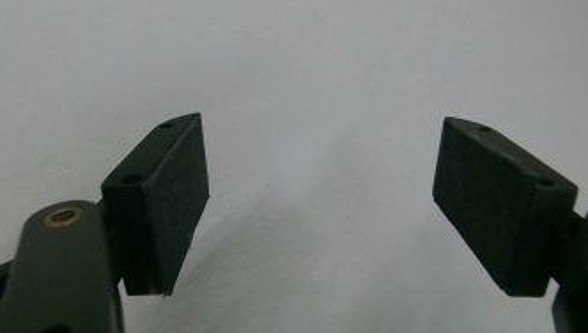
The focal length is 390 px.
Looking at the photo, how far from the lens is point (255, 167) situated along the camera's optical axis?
0.143 meters

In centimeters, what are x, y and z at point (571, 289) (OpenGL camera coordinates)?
(4.7, -2.1, -6.6)

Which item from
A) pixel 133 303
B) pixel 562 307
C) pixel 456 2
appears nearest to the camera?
pixel 562 307

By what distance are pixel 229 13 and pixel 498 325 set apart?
16.9cm

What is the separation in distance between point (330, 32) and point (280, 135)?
2.60 inches

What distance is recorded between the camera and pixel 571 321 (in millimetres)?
64

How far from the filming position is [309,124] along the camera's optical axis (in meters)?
0.156

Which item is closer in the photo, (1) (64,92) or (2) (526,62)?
(1) (64,92)

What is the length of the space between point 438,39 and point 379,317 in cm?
13.9

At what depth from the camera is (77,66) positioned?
0.157m

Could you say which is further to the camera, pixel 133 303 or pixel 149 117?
pixel 149 117

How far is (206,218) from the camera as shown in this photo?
131mm

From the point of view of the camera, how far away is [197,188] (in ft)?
0.325

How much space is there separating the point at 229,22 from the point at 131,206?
132 millimetres

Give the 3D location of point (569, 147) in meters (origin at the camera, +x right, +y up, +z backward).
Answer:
(0.120, 0.008, -0.166)

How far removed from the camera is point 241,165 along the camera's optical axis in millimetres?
143

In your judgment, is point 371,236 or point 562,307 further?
point 371,236

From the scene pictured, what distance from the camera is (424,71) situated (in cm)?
17.9

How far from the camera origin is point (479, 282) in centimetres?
13.1

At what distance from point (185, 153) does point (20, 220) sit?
0.073 m

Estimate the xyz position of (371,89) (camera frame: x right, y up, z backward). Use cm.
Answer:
(3.4, 3.4, -16.9)

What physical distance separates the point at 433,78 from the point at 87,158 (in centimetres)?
14.9

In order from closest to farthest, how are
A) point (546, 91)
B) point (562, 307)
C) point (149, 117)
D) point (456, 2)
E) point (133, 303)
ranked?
point (562, 307)
point (133, 303)
point (149, 117)
point (546, 91)
point (456, 2)
